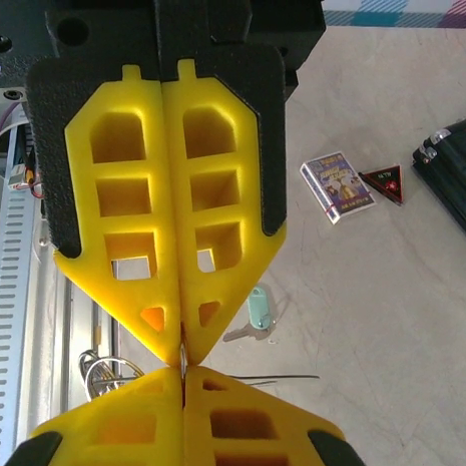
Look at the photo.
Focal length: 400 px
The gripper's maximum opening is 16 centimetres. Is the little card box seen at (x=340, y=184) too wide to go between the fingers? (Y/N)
N

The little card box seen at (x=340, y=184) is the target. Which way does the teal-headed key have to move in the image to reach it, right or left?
right

